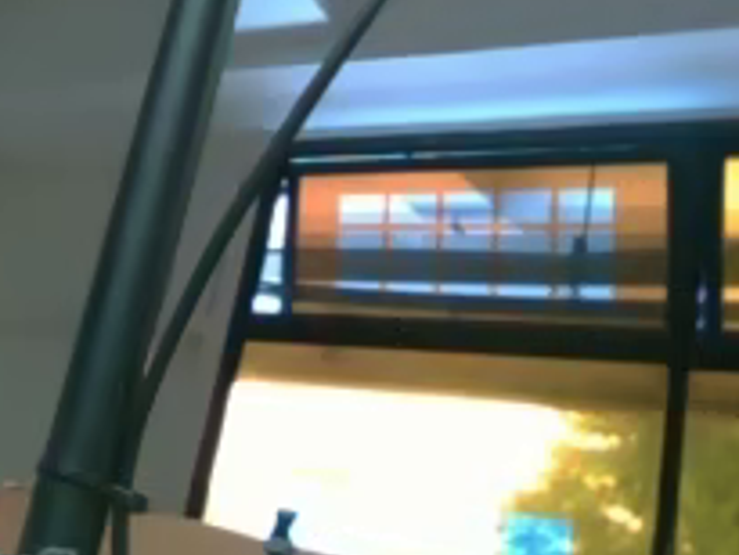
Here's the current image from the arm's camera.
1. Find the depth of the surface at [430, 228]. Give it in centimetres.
352.1
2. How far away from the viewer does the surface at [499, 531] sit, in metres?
3.133
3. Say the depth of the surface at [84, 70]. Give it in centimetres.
358.6
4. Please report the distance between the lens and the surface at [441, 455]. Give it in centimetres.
326.8
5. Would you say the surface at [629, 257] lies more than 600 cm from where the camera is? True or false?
False.
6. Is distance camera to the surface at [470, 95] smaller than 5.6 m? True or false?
True.
